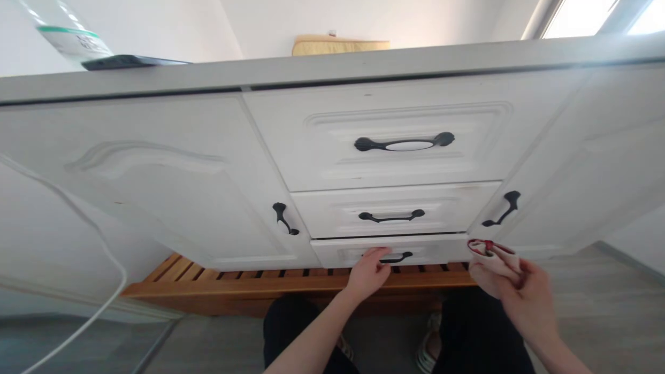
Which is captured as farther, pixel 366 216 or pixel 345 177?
pixel 366 216

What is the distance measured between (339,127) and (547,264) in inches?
39.02

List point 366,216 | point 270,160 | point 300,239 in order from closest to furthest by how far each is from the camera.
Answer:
1. point 270,160
2. point 366,216
3. point 300,239

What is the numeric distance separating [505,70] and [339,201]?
0.320 m

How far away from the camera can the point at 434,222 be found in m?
0.367

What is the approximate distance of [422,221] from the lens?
1.191 feet

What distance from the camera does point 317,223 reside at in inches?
15.55

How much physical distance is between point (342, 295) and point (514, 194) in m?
0.433

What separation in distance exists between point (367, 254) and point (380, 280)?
69 millimetres

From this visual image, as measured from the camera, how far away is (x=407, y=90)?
7.08 inches

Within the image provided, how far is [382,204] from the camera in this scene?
330mm

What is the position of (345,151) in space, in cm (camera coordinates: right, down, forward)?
(2.1, -6.9, 24.3)

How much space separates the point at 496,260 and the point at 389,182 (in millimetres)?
256

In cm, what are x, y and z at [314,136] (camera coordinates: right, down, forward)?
(-2.2, -9.3, 23.3)

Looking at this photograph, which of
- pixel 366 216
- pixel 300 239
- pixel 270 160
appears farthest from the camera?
pixel 300 239

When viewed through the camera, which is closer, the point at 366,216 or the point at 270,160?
the point at 270,160

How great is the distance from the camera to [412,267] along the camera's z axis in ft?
1.899

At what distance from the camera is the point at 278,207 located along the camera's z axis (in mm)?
348

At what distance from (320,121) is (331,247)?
1.344ft

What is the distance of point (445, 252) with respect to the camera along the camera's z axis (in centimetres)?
44.0

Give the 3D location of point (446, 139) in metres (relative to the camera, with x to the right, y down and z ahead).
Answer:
(0.155, -0.086, 0.208)

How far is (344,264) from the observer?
1.705 feet
